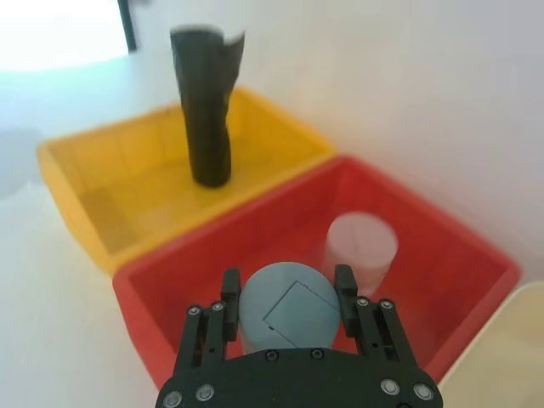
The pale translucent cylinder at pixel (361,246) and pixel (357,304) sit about 9.1 cm from each other.
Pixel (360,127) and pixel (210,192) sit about 18.8 cm from each other.
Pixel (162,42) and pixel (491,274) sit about 69.0 cm from each other.
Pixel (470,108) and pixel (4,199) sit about 47.1 cm from each other.
